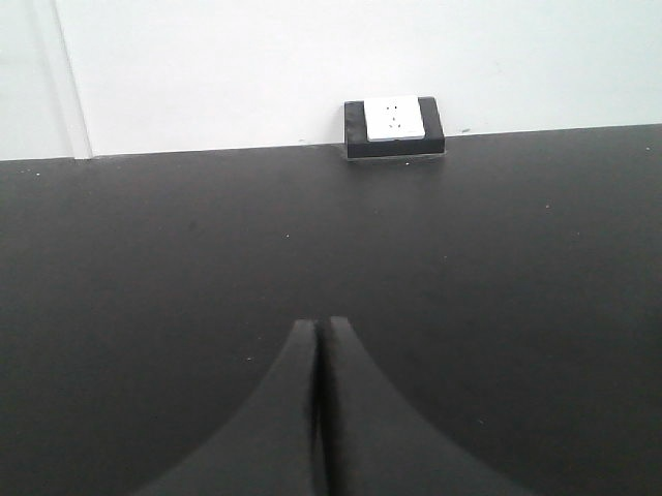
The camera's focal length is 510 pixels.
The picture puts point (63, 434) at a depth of 317 mm.
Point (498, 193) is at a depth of 623 mm.
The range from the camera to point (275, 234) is 556 mm.
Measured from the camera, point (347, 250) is 513 mm away.
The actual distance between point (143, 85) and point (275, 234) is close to 419 mm.
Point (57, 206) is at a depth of 661 mm.
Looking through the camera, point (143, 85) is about 814 mm away.
